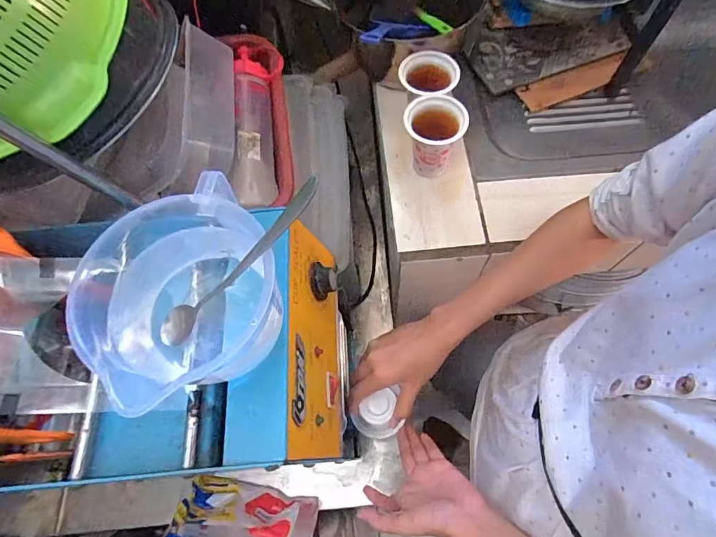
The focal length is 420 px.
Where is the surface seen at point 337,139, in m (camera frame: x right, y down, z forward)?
(-0.028, -0.193, 0.628)

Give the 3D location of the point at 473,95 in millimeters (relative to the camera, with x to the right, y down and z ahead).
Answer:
(162, -240, 572)

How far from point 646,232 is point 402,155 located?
301mm

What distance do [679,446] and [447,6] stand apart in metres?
0.660

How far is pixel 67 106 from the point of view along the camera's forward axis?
1.033ft

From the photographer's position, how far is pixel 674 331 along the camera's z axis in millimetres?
242

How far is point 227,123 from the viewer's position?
46.6cm

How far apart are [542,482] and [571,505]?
86 mm

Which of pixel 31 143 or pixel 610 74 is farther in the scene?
pixel 610 74

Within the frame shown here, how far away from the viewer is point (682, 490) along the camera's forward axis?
0.674 ft

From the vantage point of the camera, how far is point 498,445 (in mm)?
420

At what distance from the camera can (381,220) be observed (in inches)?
28.48

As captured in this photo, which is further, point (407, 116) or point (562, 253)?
point (407, 116)

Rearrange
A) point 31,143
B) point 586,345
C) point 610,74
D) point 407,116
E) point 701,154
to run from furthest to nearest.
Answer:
point 610,74 → point 407,116 → point 586,345 → point 31,143 → point 701,154

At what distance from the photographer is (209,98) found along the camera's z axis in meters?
0.456

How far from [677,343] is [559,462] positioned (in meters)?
0.134

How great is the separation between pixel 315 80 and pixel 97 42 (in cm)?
36.1

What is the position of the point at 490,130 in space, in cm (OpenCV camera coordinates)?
(18.1, -18.8, 55.7)

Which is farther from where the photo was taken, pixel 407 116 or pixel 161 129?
pixel 407 116

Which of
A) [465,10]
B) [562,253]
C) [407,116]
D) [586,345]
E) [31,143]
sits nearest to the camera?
[31,143]

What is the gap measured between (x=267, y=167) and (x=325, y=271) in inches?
6.53

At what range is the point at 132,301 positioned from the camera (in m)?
0.301

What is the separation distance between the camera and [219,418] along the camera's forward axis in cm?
32.0
